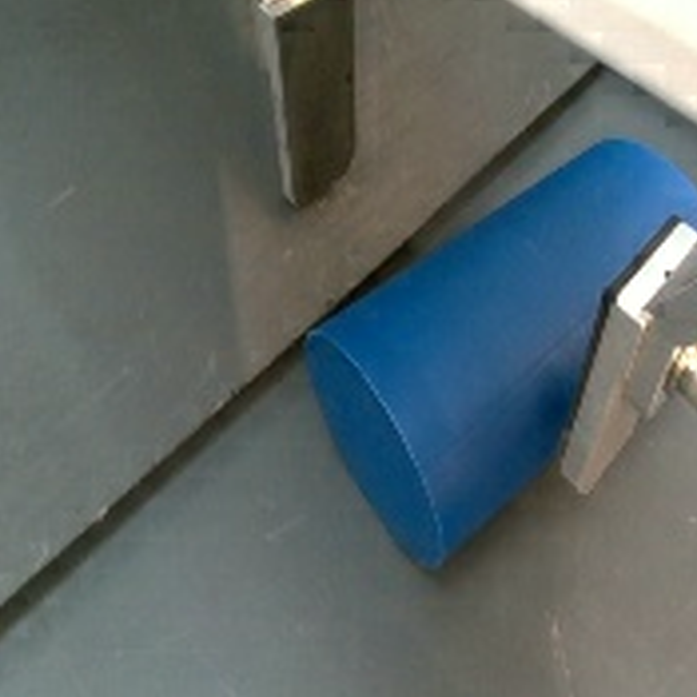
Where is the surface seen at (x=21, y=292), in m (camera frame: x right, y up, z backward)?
(-0.071, 0.009, -0.143)

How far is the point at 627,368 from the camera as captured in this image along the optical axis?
111 millimetres

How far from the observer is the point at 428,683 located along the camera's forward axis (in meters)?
0.129

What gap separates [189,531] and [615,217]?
12.0 cm

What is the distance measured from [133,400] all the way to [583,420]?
0.339ft

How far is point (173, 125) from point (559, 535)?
4.78 inches

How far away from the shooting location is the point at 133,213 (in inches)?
6.12

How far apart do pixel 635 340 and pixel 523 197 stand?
0.063 metres

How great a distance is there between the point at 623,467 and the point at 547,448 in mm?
33

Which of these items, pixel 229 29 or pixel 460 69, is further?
pixel 460 69

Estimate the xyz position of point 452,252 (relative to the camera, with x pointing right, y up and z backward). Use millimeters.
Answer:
(25, 17, -151)

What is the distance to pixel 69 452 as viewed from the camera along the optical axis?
0.145 metres

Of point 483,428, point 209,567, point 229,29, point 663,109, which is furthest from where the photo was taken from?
point 663,109

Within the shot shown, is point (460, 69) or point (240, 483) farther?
point (460, 69)

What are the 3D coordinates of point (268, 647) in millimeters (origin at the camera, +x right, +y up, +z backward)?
(-18, -50, -136)

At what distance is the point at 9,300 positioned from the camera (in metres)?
0.142

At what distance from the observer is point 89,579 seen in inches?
5.81

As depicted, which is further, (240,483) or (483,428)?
(240,483)

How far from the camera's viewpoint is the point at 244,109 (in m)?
0.170

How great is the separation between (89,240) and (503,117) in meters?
0.139

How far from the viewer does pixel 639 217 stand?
152mm

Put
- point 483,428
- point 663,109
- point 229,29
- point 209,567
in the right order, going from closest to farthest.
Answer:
point 483,428, point 209,567, point 229,29, point 663,109

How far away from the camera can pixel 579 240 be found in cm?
14.8
